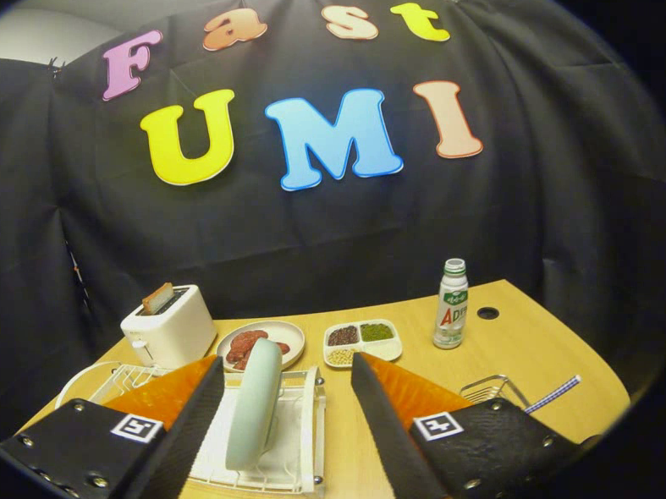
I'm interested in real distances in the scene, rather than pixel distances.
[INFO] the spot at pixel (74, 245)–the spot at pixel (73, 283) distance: 17 cm
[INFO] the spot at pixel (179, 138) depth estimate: 71 cm
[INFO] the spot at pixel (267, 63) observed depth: 68 cm
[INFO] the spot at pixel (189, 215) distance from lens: 75 cm
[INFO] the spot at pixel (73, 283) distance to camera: 69 cm
